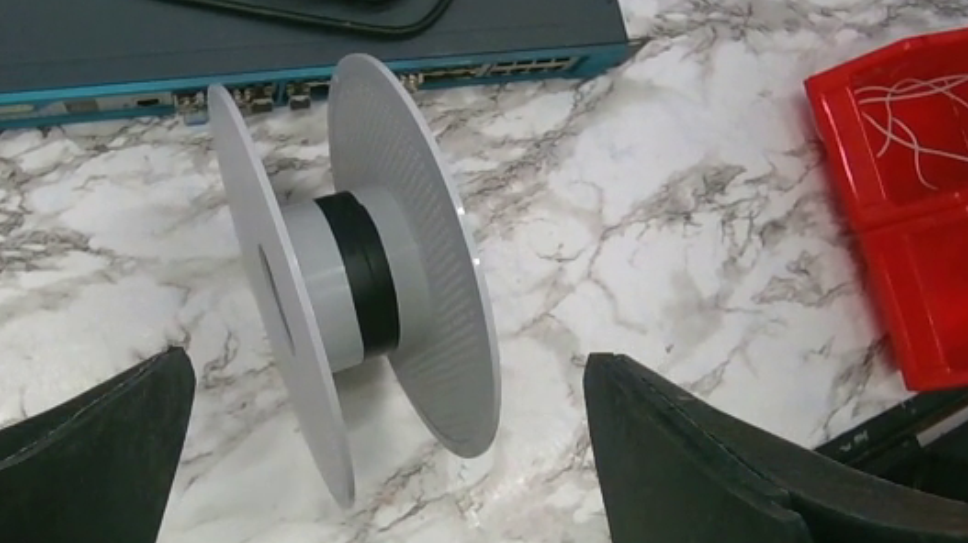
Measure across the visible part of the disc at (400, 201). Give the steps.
True span ≈ 17.9 cm
Endpoints: (354, 56), (479, 451)
Apparent span = √((479 - 354)² + (451 - 56)²) = 414 px
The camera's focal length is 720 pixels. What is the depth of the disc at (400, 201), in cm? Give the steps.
Distance = focal length × true span / apparent span = 720 × 17.9 / 414 = 31.1 cm
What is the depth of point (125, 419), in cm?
11.4
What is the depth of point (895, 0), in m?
0.61
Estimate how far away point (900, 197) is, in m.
0.57
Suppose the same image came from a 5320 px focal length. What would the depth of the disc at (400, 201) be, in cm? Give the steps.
Distance = focal length × true span / apparent span = 5320 × 17.9 / 414 = 230.0 cm
